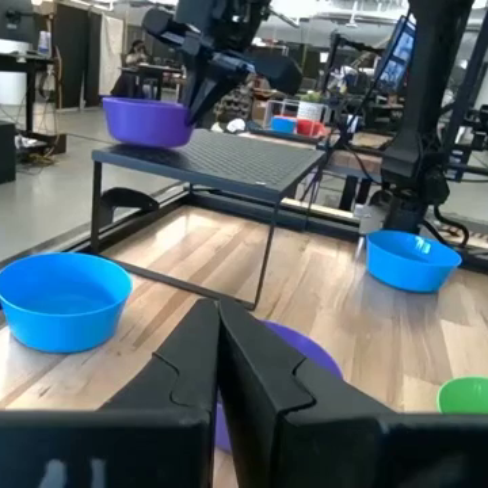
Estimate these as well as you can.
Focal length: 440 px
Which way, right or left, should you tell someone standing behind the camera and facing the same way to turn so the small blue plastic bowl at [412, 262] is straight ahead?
right
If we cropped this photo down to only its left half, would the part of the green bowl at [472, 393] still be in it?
no
